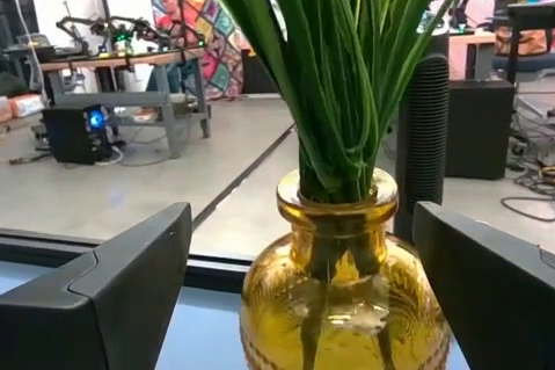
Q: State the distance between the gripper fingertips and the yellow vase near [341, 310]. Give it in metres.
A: 0.025
